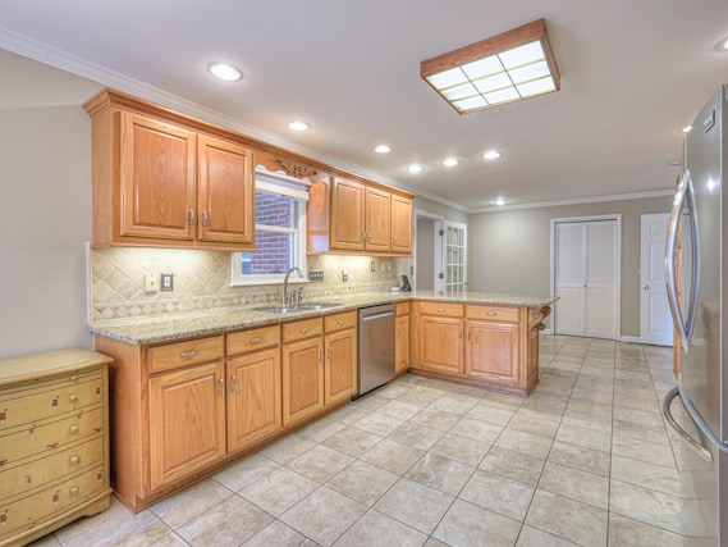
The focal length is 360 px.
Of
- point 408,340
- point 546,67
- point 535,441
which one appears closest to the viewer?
point 546,67

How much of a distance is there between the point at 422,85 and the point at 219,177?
4.77 ft

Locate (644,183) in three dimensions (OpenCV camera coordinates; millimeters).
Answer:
(3833, -1224, 4933)

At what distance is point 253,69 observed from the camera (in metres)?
2.14

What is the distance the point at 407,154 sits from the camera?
3.72 metres

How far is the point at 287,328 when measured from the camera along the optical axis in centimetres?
253

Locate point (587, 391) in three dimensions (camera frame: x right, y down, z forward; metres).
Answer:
(2.20, 1.16, 3.54)

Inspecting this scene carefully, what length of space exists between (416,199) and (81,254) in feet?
13.7

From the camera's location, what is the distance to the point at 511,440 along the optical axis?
101 inches

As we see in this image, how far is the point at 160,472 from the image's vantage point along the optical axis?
6.02 ft

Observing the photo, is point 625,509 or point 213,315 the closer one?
point 625,509

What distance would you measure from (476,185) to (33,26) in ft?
15.2

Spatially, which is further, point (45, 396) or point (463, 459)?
point (463, 459)

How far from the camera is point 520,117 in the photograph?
2.79 meters

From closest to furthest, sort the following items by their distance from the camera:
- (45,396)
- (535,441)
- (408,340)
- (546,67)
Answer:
(45,396) → (546,67) → (535,441) → (408,340)

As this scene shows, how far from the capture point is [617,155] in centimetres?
371

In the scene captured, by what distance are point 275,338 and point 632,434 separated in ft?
8.74

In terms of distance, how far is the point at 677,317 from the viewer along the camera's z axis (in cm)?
131

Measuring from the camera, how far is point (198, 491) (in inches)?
78.4

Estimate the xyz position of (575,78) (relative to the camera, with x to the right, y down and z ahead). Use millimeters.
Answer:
(1295, -1192, 2214)

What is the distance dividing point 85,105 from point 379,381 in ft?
9.85

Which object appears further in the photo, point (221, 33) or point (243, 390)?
point (243, 390)

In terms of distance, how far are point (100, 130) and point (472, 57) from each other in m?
2.08
